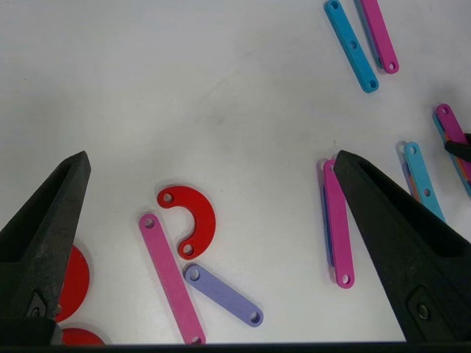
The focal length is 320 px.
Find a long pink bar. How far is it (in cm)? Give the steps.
Location: (335, 199)
Endpoints: (330, 159), (346, 288)
Span in pixels = √((346 - 330)² + (288 - 159)²) = 130 px
Real span ≈ 13.1 cm
Distance = focal length · real span / span in pixels = 320 · 13.1 / 130 = 32.2 cm
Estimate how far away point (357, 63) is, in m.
0.358
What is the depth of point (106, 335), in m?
0.268
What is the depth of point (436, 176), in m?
0.371
